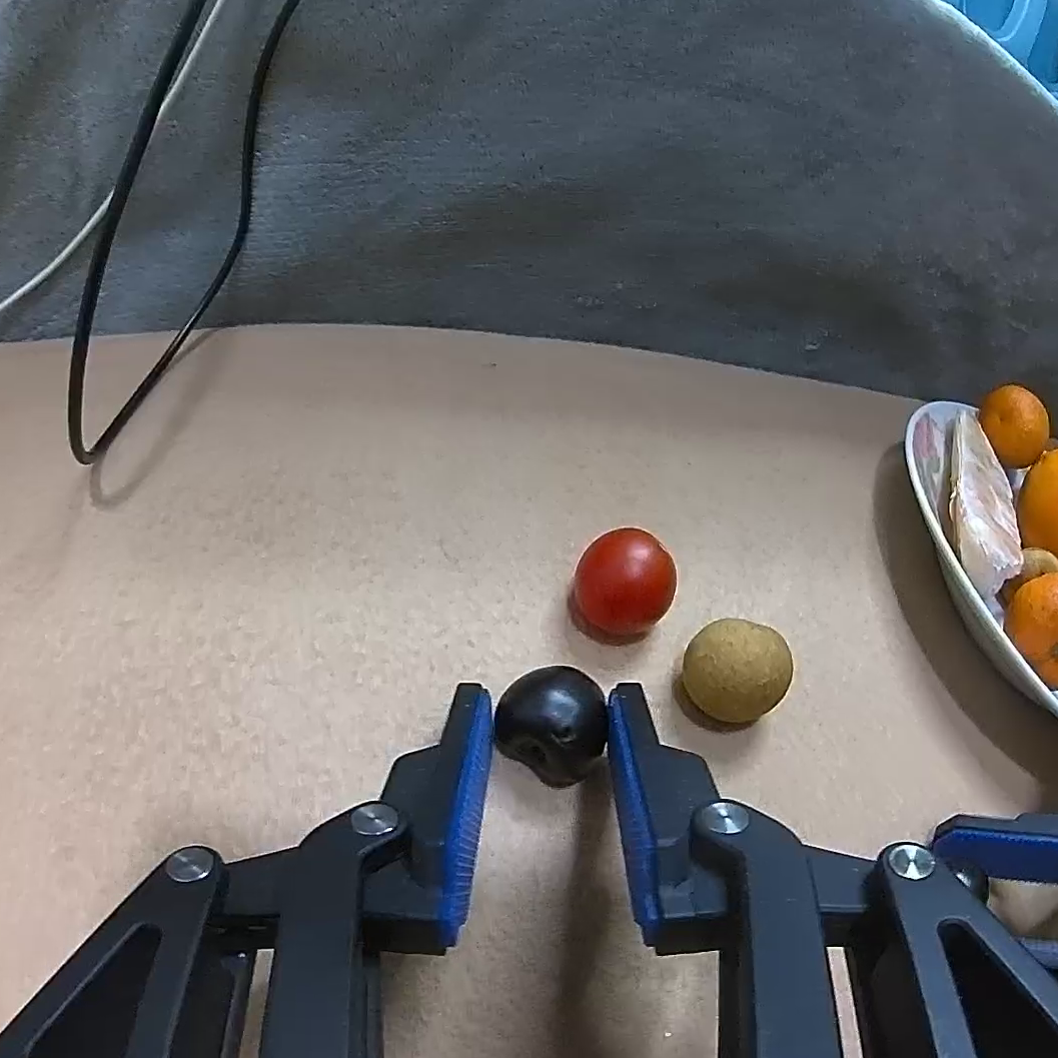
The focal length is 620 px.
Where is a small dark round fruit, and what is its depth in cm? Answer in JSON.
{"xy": [553, 711], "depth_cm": 11.5}
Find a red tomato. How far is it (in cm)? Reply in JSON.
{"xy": [625, 576], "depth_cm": 13.7}
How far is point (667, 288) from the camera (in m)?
0.21
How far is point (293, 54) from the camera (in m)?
0.12
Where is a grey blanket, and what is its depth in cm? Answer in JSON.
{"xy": [664, 114], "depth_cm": 15.8}
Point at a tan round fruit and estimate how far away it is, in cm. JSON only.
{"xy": [737, 662], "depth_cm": 12.9}
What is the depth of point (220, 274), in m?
0.17
